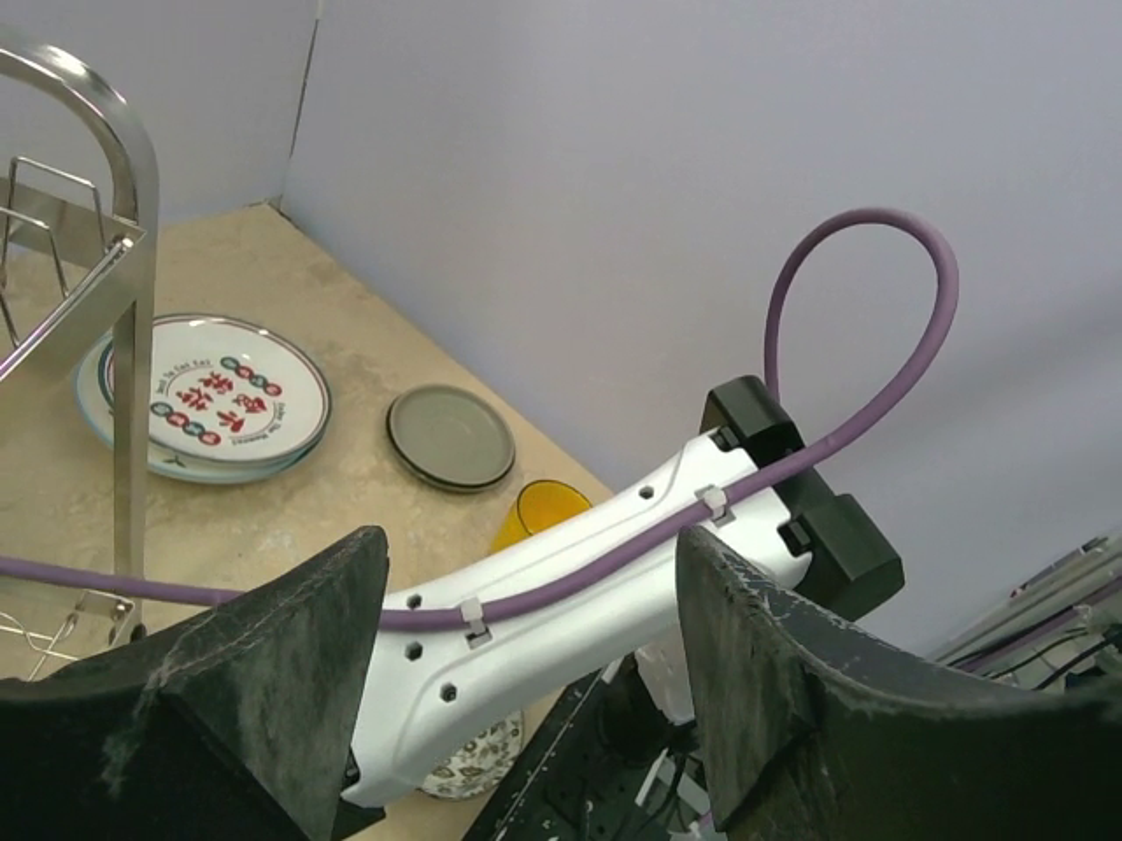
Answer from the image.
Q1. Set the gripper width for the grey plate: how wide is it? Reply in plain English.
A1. The grey plate is approximately 14.4 cm in width.

